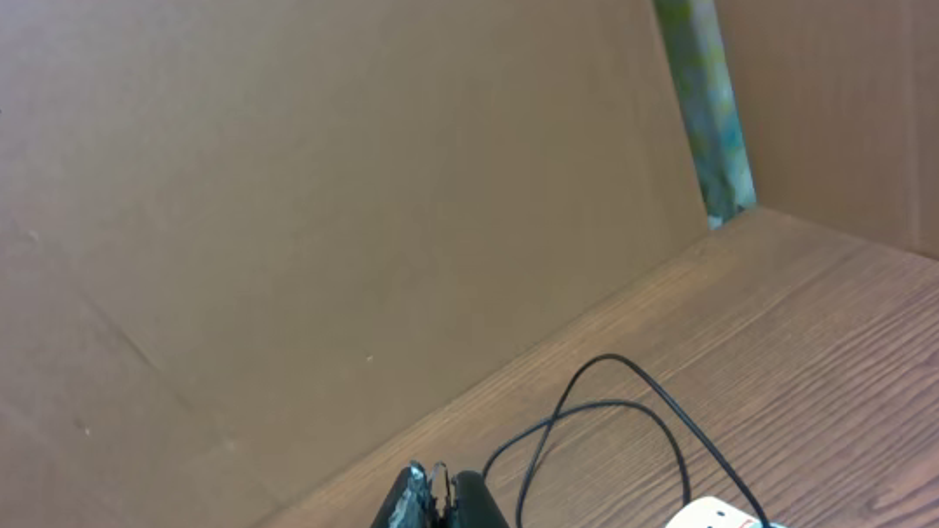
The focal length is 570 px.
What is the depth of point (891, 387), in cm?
47.4
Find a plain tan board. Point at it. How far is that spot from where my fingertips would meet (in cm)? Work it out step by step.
Where the fingertips would meet: pixel (450, 498), depth ~ 9.5 cm
Plain tan board: pixel (342, 173), depth ~ 58.8 cm
Forward = object depth - fingertip depth = 58.8 - 9.5 = 49.3 cm
Right of the fingertips ~ -11.3 cm
Down from the fingertips ~ -15.7 cm
Distance = sqrt(forward**2 + right**2 + down**2) = sqrt(49.3**2 + (-11.3)**2 + (-15.7)**2) = 53.0 cm
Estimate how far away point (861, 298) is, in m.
0.557
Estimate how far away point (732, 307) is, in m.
0.629
